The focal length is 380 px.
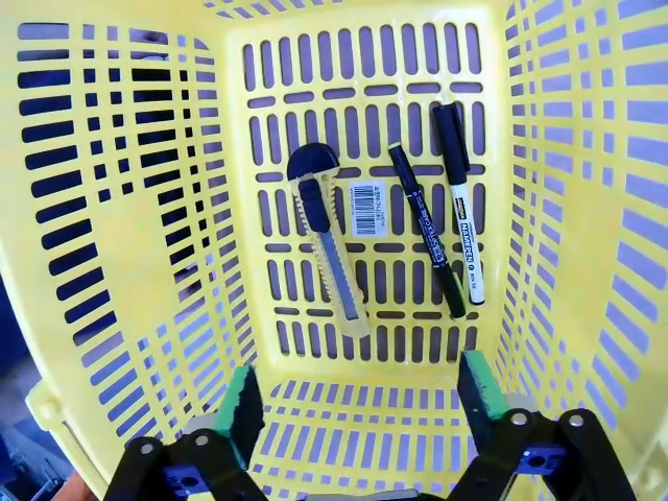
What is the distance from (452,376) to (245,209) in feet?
0.684

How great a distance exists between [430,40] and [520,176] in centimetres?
10.3

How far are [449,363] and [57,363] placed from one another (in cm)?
26.6

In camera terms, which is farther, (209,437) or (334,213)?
(334,213)

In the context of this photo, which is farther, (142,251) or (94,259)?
(142,251)

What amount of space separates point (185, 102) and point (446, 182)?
0.174 metres

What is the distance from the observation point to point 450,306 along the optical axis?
25.8 centimetres

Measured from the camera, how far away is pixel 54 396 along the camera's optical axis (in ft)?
0.430

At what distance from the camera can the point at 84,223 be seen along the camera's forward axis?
15.5 centimetres

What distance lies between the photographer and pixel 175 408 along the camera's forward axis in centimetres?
20.9

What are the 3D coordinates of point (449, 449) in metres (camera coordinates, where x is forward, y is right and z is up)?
(0.226, 0.080, -0.134)

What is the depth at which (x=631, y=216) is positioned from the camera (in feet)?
0.322

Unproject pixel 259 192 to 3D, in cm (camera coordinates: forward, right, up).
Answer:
(27.0, -5.3, 4.5)

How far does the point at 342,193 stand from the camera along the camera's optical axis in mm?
256

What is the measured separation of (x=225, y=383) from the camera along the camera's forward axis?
26.2 centimetres

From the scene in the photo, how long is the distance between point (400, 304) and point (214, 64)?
218 mm

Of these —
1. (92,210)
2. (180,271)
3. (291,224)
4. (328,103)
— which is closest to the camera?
(92,210)

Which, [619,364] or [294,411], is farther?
[294,411]

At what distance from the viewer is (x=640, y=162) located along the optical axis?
89mm

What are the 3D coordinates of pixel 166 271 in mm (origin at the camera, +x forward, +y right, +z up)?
(204, -96, -11)

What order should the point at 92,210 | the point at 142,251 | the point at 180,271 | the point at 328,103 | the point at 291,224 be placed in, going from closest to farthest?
the point at 92,210
the point at 142,251
the point at 180,271
the point at 328,103
the point at 291,224

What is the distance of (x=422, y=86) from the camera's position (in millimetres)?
221

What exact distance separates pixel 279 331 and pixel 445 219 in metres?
0.161
